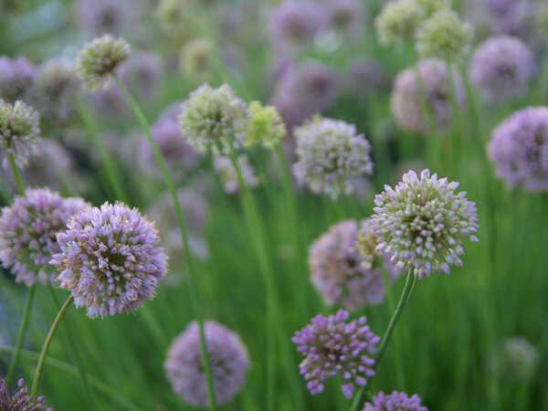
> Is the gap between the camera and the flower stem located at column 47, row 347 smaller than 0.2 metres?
No.
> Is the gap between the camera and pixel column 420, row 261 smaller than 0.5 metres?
Yes.
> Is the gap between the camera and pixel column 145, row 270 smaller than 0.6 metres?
Yes.
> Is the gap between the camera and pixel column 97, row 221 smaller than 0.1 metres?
No.
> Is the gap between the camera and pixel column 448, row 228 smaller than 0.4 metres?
Yes.
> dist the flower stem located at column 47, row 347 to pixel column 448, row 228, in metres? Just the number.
0.140
